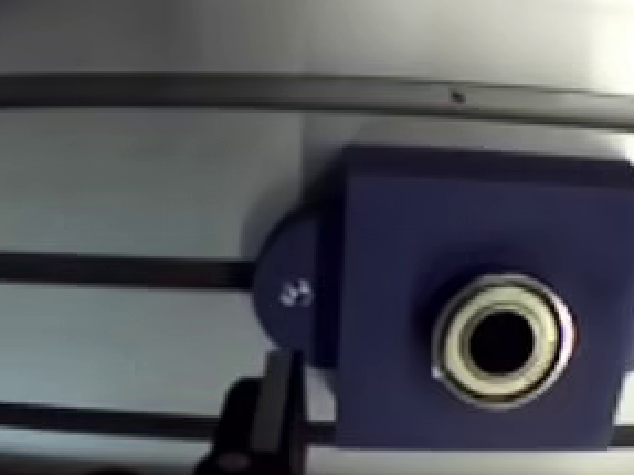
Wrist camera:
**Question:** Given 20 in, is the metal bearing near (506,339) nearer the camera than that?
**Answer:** yes

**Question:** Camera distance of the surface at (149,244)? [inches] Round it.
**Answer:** 9

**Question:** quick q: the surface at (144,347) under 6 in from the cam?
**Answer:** no

